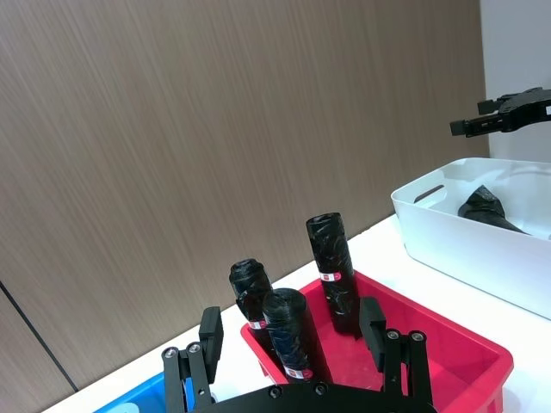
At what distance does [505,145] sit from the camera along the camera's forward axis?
81.6 cm

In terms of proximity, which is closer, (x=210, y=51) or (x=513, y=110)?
(x=513, y=110)

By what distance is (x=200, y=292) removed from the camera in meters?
0.577

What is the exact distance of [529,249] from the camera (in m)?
0.366

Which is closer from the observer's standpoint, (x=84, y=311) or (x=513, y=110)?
(x=513, y=110)

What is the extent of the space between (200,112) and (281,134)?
0.478ft

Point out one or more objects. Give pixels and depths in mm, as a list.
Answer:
- standing black roll [289,330]: 291 mm

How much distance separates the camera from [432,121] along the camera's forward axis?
74.6 cm

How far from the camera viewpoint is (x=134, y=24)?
1.517 ft

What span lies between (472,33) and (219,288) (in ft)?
2.508

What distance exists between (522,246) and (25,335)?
0.648 meters

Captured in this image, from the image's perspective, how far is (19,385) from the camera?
1.570ft

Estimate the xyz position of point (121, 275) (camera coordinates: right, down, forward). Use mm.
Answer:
(-237, 113, 515)

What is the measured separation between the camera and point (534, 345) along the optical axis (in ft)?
1.221

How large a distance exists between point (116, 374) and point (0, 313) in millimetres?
186

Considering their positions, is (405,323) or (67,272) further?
(67,272)

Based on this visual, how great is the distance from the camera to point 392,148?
708 mm

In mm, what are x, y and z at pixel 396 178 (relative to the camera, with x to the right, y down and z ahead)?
(258, -50, 730)
